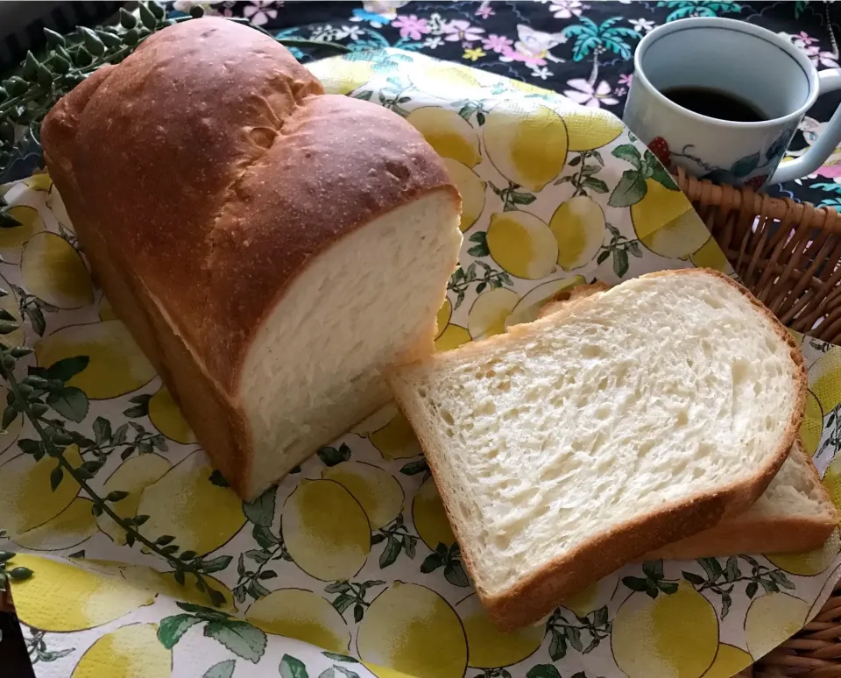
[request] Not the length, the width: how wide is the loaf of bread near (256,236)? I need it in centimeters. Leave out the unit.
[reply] 13.3
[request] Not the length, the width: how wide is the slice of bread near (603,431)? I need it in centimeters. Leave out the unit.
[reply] 10.4
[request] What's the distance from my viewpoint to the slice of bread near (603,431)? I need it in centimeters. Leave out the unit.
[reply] 45.4
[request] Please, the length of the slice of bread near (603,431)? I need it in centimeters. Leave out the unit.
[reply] 15.6
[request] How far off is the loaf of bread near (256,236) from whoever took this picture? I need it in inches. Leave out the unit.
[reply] 15.7
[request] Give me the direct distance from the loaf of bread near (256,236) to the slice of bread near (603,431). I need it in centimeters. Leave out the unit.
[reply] 16.1
